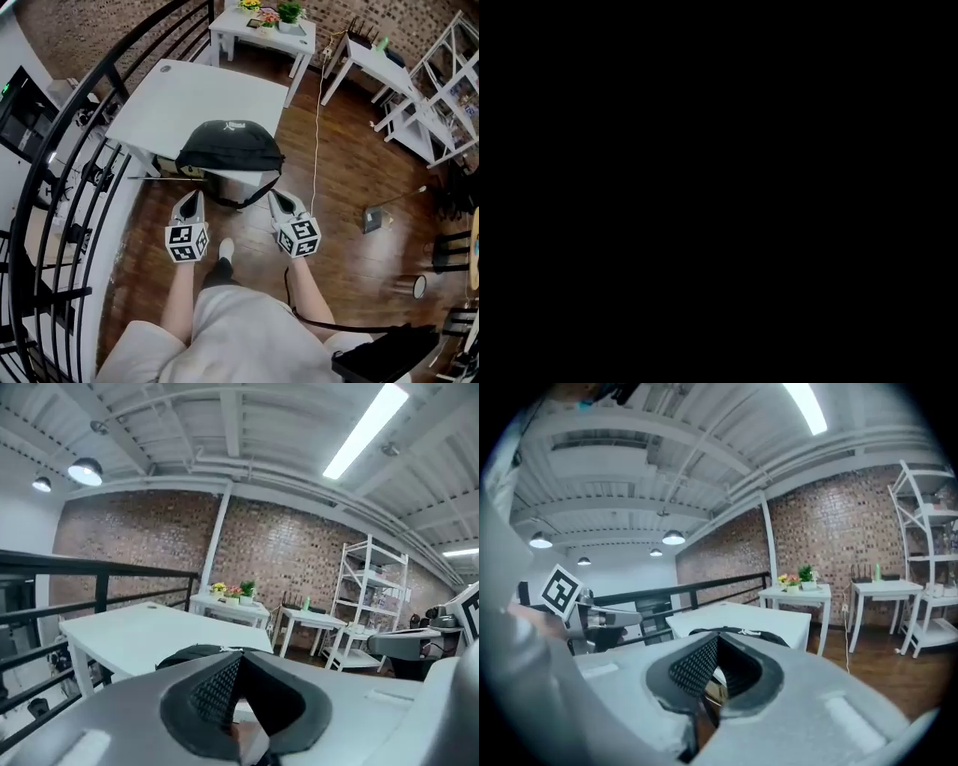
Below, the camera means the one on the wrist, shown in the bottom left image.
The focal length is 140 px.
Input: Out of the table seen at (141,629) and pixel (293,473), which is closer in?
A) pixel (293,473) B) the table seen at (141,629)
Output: B) the table seen at (141,629)
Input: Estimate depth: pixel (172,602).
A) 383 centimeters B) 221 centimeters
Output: B) 221 centimeters
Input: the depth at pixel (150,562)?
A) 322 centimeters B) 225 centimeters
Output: B) 225 centimeters
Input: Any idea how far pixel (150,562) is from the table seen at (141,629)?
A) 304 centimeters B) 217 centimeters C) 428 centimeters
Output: B) 217 centimeters
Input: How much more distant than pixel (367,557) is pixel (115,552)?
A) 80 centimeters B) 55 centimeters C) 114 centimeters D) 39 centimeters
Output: A) 80 centimeters
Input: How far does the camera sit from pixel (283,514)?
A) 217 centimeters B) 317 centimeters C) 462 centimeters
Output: A) 217 centimeters
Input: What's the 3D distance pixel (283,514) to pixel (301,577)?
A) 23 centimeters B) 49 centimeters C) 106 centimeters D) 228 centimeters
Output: C) 106 centimeters
